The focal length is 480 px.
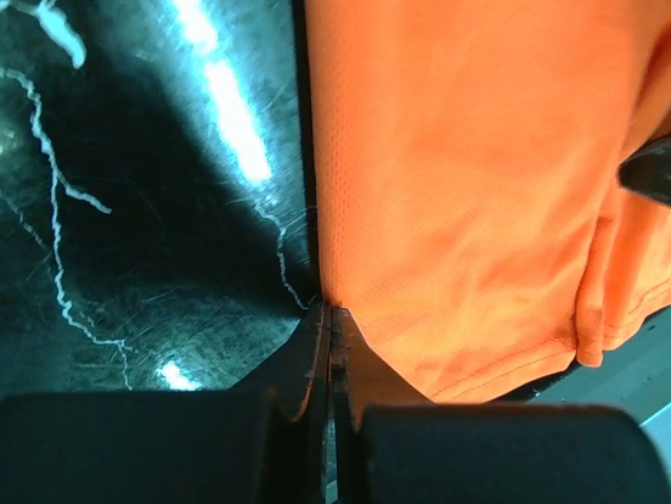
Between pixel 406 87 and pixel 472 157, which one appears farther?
pixel 472 157

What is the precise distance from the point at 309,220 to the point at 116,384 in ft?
0.23

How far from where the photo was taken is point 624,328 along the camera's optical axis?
221mm

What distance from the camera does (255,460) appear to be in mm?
32

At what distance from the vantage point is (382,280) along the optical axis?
0.15 meters

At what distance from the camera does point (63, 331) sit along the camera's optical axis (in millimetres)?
118

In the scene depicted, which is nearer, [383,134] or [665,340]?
[383,134]

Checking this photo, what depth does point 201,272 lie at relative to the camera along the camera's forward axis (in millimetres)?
127

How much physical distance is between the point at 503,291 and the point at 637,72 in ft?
0.28

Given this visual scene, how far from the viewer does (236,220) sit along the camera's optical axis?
0.12 m

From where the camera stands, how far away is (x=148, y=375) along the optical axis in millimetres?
136

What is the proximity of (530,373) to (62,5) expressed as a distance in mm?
211

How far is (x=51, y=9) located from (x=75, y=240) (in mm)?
48

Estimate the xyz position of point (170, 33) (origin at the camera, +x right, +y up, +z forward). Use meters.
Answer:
(-0.034, 0.045, 0.098)

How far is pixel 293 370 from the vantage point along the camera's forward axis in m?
0.09

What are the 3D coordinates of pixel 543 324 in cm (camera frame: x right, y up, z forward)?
(9.0, -3.1, 20.3)

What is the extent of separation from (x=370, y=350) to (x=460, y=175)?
68 mm

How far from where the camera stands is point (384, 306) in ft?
0.52

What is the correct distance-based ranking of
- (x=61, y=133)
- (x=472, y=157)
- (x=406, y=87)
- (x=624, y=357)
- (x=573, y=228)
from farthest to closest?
(x=624, y=357), (x=573, y=228), (x=472, y=157), (x=406, y=87), (x=61, y=133)

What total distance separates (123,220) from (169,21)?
1.78 inches

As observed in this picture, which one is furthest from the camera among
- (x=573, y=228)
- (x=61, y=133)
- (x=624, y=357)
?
(x=624, y=357)

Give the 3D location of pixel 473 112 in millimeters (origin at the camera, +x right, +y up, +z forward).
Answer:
(40, 41, 138)

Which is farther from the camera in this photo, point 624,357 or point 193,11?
point 624,357
